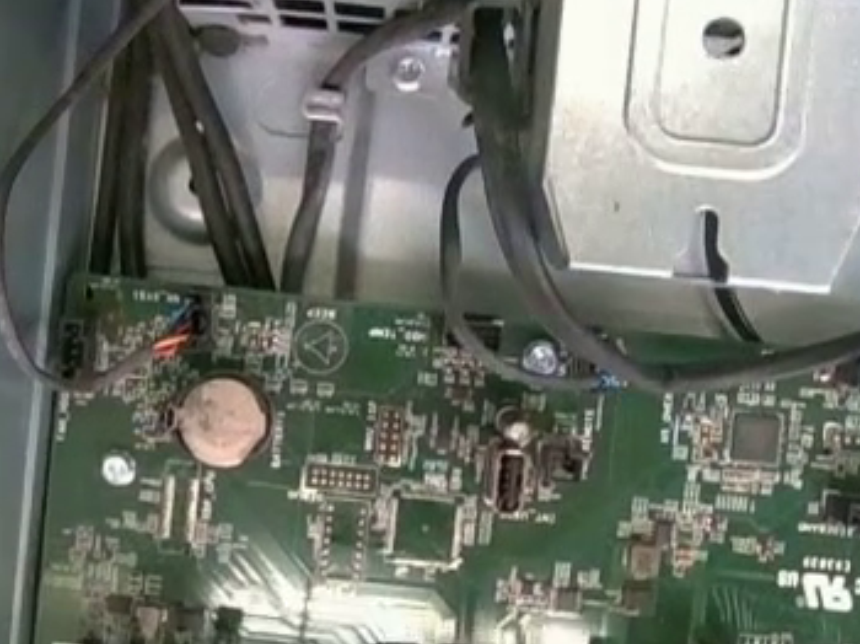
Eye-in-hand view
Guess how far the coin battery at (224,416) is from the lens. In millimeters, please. 220
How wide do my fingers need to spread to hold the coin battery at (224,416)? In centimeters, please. 2.0
